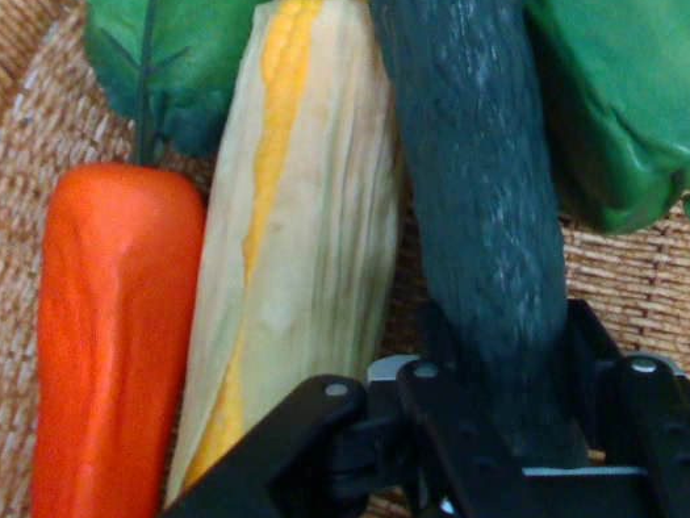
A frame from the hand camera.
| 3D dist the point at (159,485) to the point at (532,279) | 12.3 cm |
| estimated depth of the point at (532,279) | 17.1 cm |
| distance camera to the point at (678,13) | 18.0 cm |
